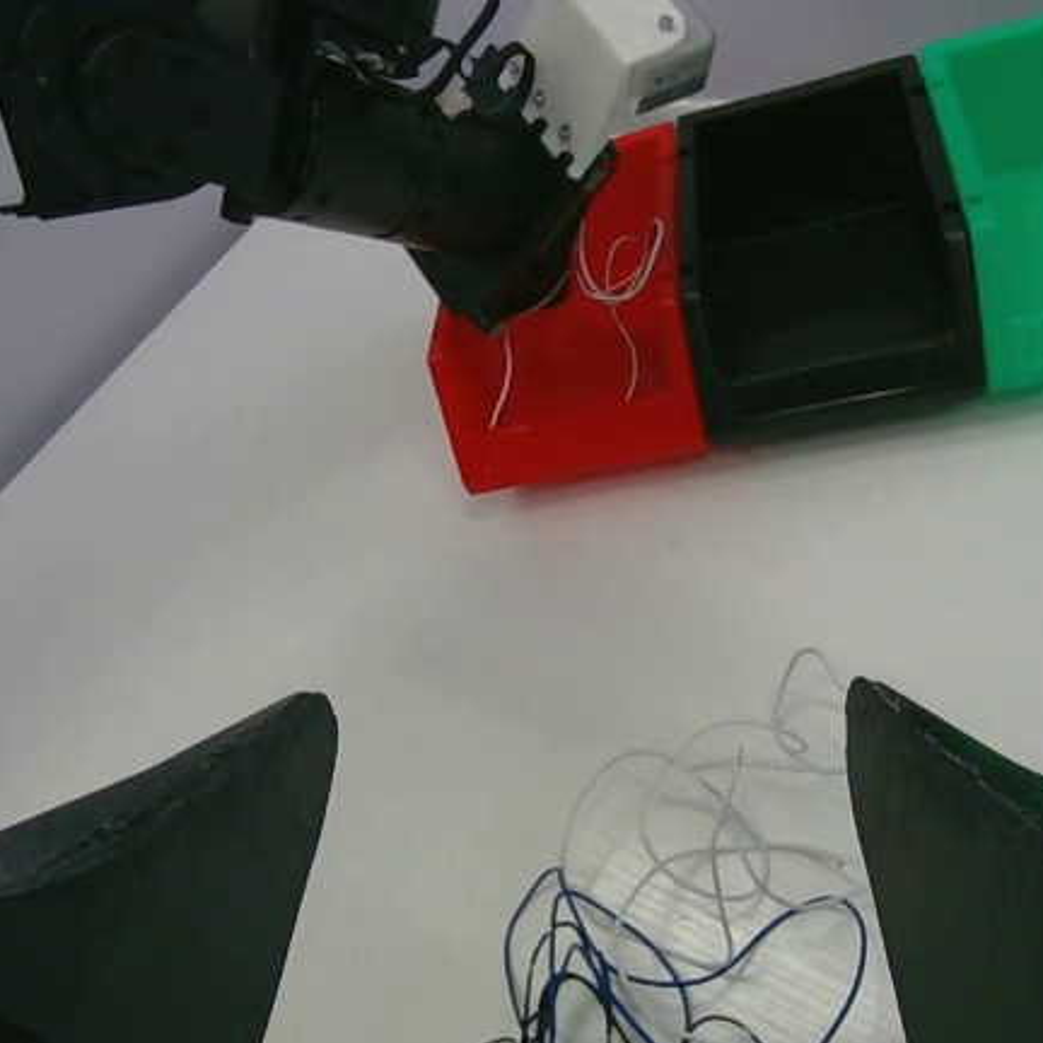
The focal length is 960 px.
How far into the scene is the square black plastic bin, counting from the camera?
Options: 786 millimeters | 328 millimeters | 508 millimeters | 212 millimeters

508 millimeters

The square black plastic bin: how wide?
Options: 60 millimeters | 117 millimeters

117 millimeters

